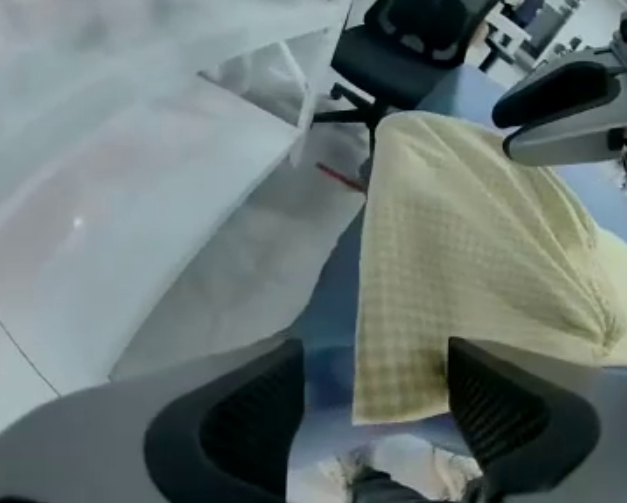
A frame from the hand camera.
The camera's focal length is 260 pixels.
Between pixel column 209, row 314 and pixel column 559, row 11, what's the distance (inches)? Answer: 251.4 inches.
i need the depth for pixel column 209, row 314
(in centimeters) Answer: 74.6 centimeters.
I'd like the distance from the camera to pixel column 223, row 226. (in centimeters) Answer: 86.3 centimeters.
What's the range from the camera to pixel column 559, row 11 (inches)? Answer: 85.8 inches.
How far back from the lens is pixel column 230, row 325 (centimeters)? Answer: 74.7 centimeters.
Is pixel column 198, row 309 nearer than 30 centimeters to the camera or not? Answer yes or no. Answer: No.
